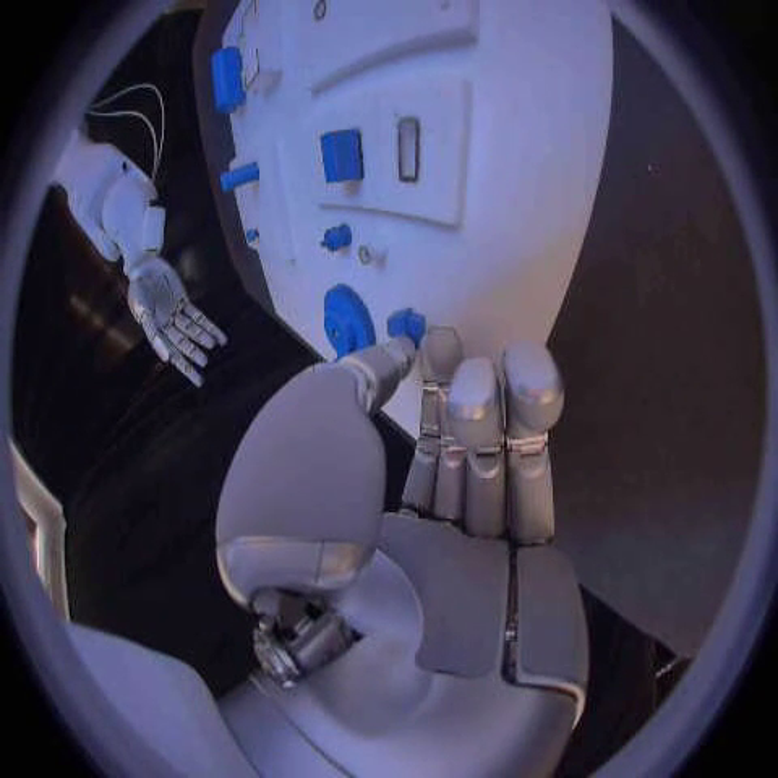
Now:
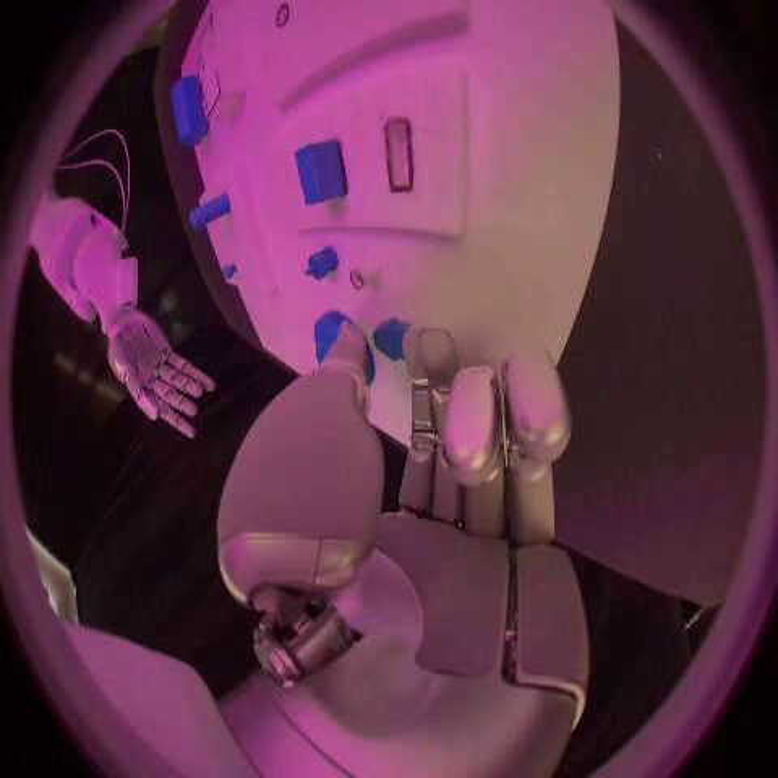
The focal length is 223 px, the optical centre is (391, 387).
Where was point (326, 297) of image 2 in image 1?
[338, 270]
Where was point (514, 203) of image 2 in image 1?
[506, 201]
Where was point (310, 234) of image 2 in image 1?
[328, 210]
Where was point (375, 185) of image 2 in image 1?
[386, 174]
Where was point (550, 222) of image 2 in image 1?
[537, 222]
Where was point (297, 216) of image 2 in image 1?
[318, 192]
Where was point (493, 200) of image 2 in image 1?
[487, 197]
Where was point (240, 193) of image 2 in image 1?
[269, 164]
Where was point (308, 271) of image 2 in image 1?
[323, 243]
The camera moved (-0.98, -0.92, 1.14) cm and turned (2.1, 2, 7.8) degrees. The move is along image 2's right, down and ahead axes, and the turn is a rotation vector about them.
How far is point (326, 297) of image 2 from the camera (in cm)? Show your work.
Match in image 1: (338, 270)
Lens distortion: too large to triangulate
Depth: about 16.9 cm
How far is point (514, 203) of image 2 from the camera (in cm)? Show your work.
Match in image 1: (506, 201)
Lens distortion: too large to triangulate
Depth: about 6.4 cm
